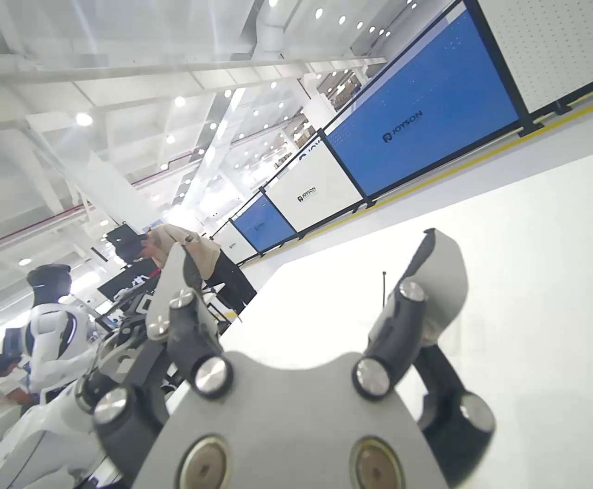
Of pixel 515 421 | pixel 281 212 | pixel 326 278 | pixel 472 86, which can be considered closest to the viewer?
pixel 515 421

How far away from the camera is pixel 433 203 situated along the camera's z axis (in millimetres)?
1694

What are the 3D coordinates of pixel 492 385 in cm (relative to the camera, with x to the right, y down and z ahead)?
(16.2, 12.8, 17.7)

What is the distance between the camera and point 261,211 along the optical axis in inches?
137.40

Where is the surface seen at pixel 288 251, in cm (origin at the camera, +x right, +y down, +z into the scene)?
(-16.9, 25.4, 329.8)

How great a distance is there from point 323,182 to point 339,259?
2.29 m

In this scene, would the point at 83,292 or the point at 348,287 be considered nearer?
the point at 348,287

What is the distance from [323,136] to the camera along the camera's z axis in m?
2.38

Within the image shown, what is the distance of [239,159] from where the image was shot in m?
6.38

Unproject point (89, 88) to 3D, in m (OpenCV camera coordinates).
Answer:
(-3.801, -2.625, 3.644)

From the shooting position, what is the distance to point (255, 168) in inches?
257.41

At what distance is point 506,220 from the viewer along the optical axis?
0.30 metres

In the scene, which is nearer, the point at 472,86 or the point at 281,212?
the point at 472,86

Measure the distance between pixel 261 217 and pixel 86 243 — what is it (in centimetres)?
449.4

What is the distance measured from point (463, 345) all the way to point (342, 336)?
0.17 meters

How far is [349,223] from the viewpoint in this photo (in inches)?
100.94

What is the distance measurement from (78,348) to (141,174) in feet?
20.16

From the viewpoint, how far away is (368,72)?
663.0cm

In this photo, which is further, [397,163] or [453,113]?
[397,163]

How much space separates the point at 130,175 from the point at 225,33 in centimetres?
429.6

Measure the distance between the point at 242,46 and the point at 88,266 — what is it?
20.655ft

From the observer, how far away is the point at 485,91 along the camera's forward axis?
158.3 cm

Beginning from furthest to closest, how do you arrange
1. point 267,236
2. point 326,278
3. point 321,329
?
point 267,236, point 326,278, point 321,329
